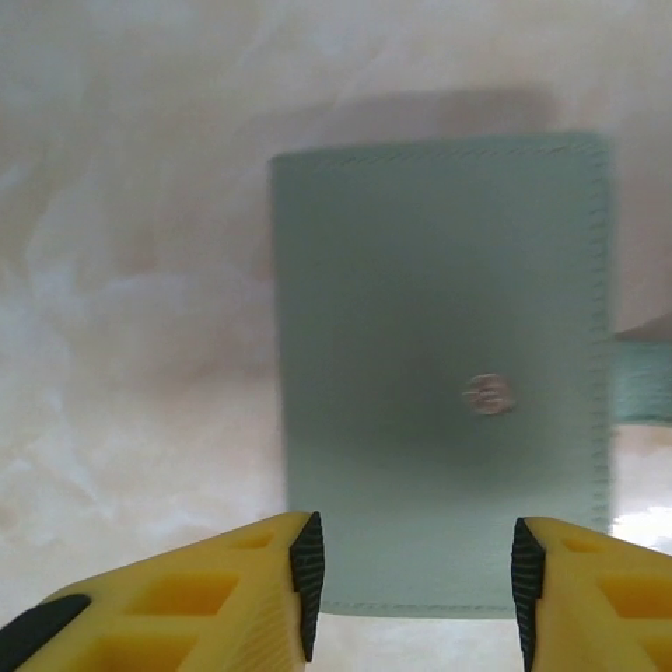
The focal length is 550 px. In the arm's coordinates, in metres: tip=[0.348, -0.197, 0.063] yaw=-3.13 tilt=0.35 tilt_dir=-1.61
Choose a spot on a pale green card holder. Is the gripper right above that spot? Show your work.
Pale green card holder: at (458, 378)
Where the gripper would land: (415, 489)
Offset right in the picture ≈ 0.009 m
Offset up in the picture ≈ 0.024 m
Picture right, in the arm's axes = (cos(yaw), sin(yaw)) = (cos(-3.13), sin(-3.13)) = (-1.000, -0.012)
Picture up, in the arm's axes = (-sin(yaw), cos(yaw)) = (0.012, -1.000)
Move = offset right * picture right + offset up * picture up = 0.009 * (-1.000, -0.012) + 0.024 * (0.012, -1.000) = (-0.009, -0.024) m
New position = tip + move = (0.348, -0.197) + (-0.009, -0.024) = (0.339, -0.221) m
Distance to move = sqrt((-0.009)^2 + (-0.024)^2) = 0.026 m
Lined up (within 0.02 m)? 0.026 >= 0.02, so no
